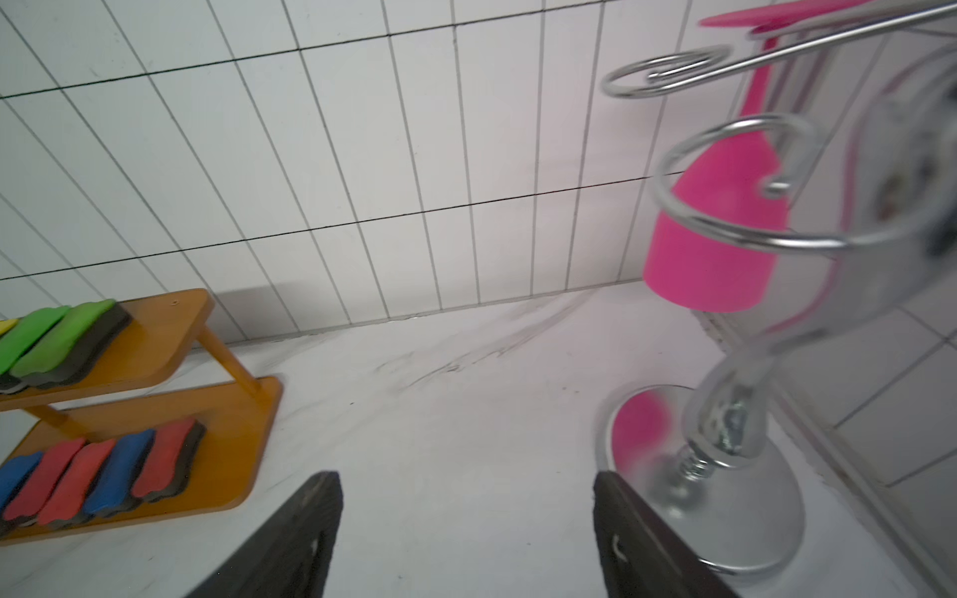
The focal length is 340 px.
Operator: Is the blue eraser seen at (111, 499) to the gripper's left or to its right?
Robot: Left, that's it.
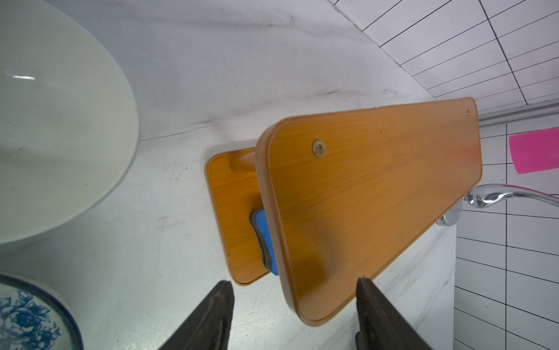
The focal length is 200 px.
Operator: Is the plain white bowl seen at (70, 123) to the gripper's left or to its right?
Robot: Left, that's it.
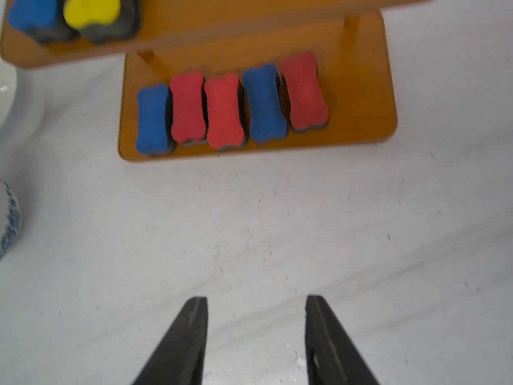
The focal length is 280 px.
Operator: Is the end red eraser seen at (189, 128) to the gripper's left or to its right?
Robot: Left, that's it.
